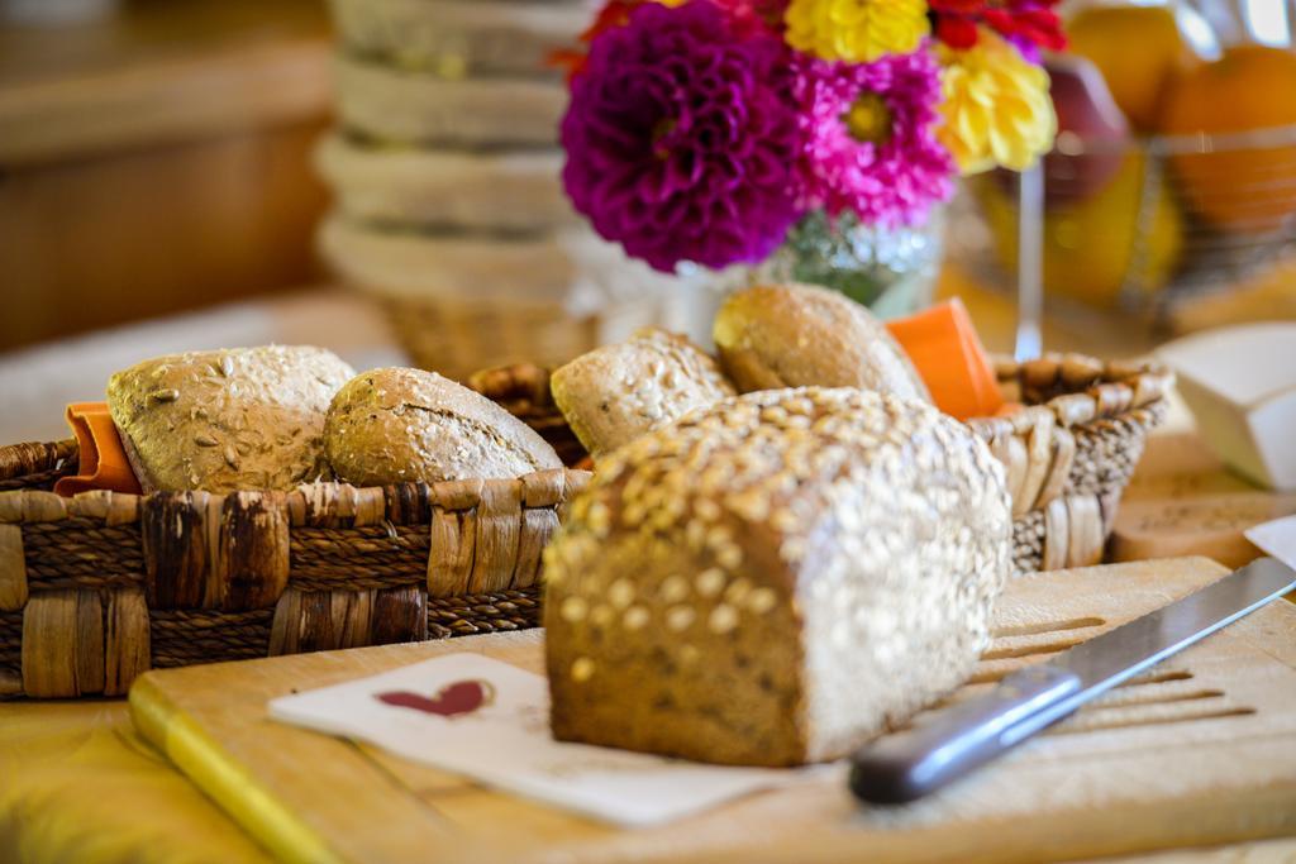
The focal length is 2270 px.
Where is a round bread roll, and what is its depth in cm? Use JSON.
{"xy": [227, 418], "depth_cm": 84.1}
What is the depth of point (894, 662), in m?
0.736
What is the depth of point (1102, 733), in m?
0.744
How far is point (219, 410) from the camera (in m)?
0.843
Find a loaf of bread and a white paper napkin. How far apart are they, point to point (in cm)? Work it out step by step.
Loaf of bread: pixel (773, 580), depth ~ 70.4 cm
White paper napkin: pixel (515, 740), depth ~ 73.9 cm
Offset in the image plane ~ 9.9 cm
Depth offset = 73.9 - 70.4 = 3.5 cm
Distance = sqrt(offset in the image plane**2 + depth offset**2) = sqrt(9.9**2 + 3.5**2) = 10.5 cm
